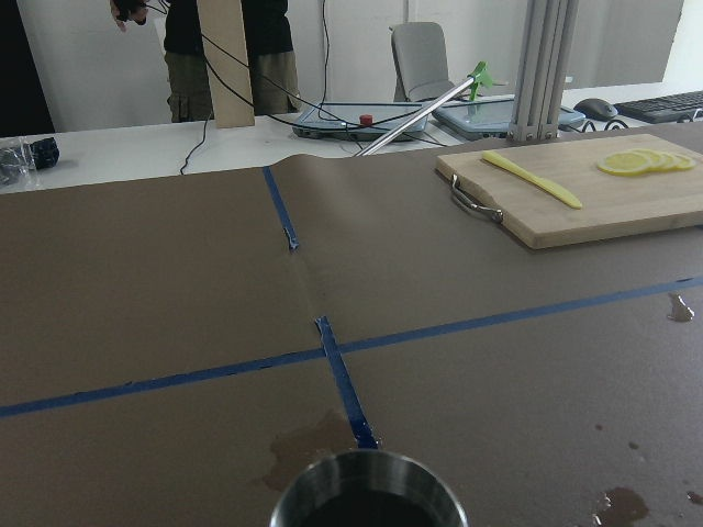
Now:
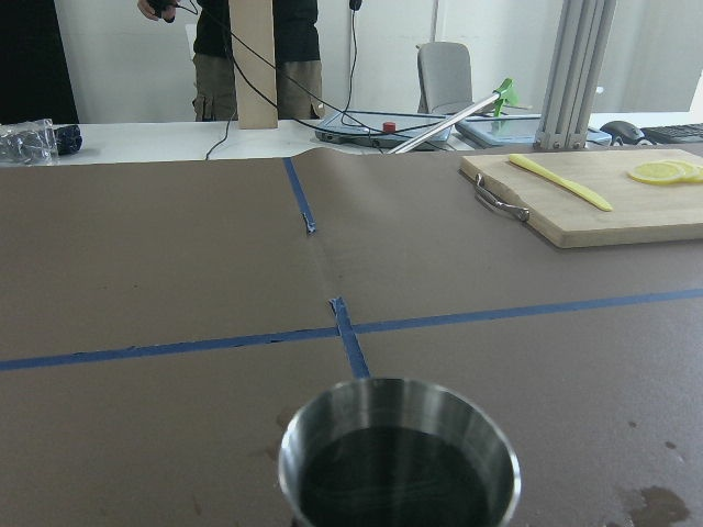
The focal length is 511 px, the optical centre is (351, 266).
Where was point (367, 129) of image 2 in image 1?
[344, 123]
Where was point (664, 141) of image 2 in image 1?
[637, 117]
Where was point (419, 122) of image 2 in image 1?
[395, 112]
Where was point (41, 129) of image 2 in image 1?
[17, 146]
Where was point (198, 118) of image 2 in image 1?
[174, 117]
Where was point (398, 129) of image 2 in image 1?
[375, 121]
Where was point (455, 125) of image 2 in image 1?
[431, 113]
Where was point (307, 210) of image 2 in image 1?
[288, 223]
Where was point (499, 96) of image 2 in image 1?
[473, 80]
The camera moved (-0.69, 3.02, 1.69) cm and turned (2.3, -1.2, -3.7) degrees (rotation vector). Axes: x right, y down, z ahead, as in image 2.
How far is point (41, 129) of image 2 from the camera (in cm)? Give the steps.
Same point in image 1: (17, 146)
Lens distortion: small
With the camera's turn undone = (17, 146) rotated by (-2.3, 1.2, 3.7) degrees = (43, 148)
Disparity in y = 148 - 129 = 19 px
Pixels from centre = 148 - 266 = -118 px
Depth = (focal length * move down - pixels from centre * move ahead) / disparity = (511 * 3.02 - (-118) * 1.69) / 19 = (1543.22 - (-199.42)) / 19 = 1742.64 / 19 = 91.7 cm
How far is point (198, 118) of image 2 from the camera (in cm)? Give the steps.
Same point in image 1: (174, 117)
Lens distortion: small
With the camera's turn undone = (174, 117) rotated by (-2.3, 1.2, 3.7) degrees = (197, 129)
Disparity in y = 129 - 118 = 11 px
Pixels from centre = 129 - 266 = -137 px
Depth = (focal length * move down - pixels from centre * move ahead) / disparity = (511 * 3.02 - (-137) * 1.69) / 11 = (1543.22 - (-231.53)) / 11 = 1774.75 / 11 = 161.3 cm
